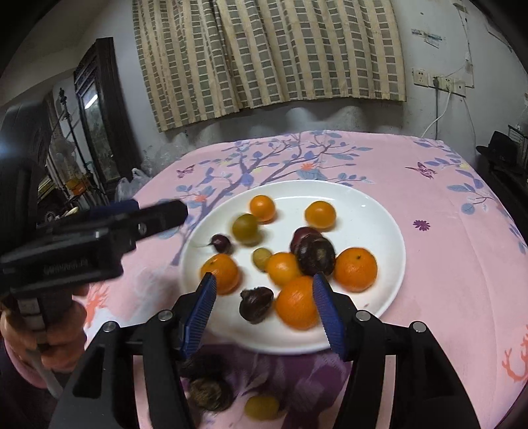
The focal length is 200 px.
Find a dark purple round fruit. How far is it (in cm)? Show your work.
Position in the image: (220, 242)
Edges: (213, 235), (230, 251)
Apparent span = √((230 − 213)² + (251 − 235)²) = 23 px
Actual span ≈ 2.9 cm
Depth = focal length × actual span / apparent span = 200 × 2.9 / 23 = 25.2 cm
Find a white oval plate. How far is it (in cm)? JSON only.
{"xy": [363, 224], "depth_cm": 23.8}
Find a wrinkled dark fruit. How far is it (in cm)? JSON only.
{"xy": [314, 252], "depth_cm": 17.5}
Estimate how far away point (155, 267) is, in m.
0.270
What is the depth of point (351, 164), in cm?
39.1
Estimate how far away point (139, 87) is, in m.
1.002
